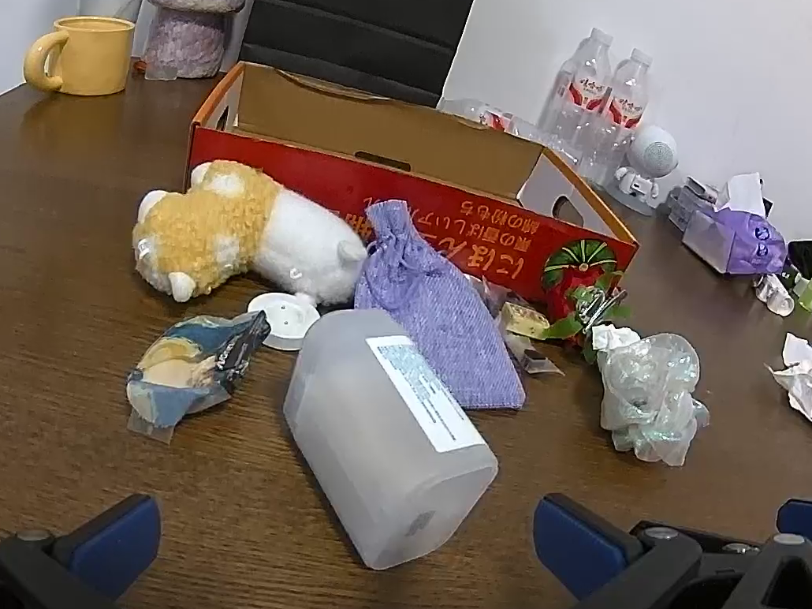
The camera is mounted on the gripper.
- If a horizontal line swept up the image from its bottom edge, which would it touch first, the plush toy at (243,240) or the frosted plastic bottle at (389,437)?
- the frosted plastic bottle
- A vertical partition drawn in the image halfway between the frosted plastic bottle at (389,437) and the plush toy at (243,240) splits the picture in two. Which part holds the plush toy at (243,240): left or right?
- left
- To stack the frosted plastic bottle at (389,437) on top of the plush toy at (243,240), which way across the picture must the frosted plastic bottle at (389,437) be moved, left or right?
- left
